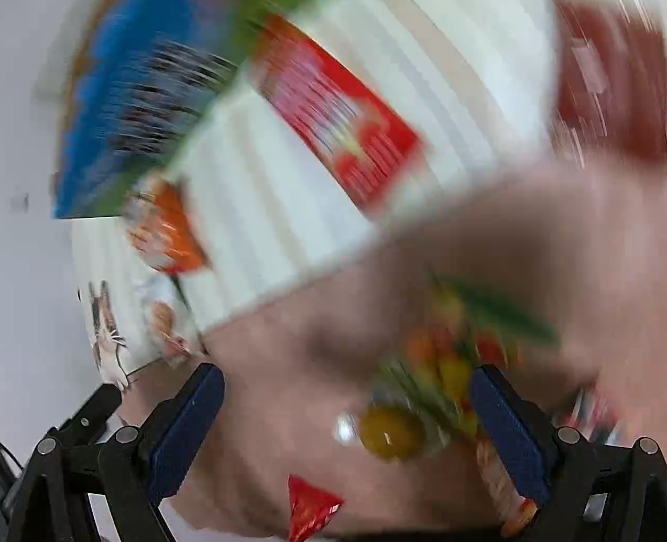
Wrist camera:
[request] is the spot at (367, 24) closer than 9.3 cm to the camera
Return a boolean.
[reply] False
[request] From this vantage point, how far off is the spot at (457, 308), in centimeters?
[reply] 14.7 cm.
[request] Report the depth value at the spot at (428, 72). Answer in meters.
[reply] 0.125 m.
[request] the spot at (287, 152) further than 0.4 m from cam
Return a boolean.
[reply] False
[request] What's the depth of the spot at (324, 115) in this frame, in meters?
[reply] 0.161 m.
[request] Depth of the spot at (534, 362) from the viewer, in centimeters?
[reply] 13.0 cm.
